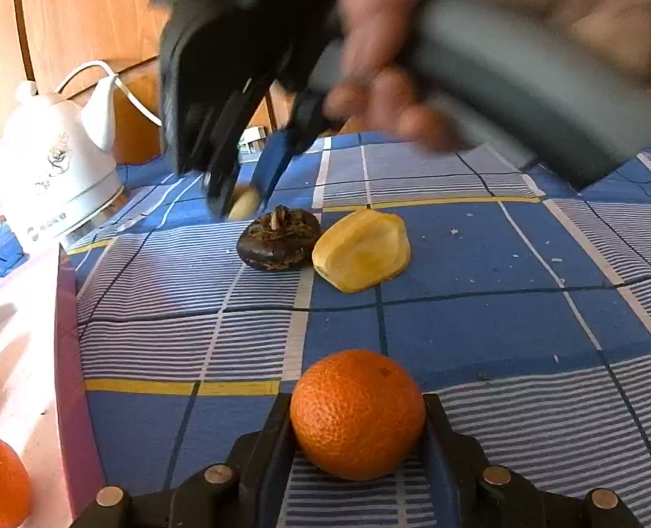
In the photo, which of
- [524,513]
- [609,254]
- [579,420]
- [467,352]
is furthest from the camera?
[609,254]

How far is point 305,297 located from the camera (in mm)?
183

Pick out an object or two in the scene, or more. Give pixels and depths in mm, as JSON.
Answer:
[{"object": "blue checked cloth", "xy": [540, 309], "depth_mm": 150}, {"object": "dark brown fruit", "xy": [277, 245], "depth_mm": 196}]

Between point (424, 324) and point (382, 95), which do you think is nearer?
point (382, 95)

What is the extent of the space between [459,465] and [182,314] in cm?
15.6

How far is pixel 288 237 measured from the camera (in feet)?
0.650

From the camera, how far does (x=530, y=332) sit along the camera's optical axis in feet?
0.457

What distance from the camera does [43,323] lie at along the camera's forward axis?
0.199 metres

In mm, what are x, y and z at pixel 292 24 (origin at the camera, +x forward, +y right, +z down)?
(108, -13, -83)

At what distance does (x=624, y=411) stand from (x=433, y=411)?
0.081 m

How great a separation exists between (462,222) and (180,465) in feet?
0.682

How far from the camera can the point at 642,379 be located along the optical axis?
104mm

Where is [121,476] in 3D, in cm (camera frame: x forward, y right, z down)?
(10.5, -7.8, 7.5)

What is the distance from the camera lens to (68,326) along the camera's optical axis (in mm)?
165

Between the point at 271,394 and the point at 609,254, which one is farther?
the point at 609,254

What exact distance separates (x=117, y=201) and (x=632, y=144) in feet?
1.429

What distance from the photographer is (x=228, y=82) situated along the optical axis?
0.419 feet

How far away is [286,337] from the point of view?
160 millimetres
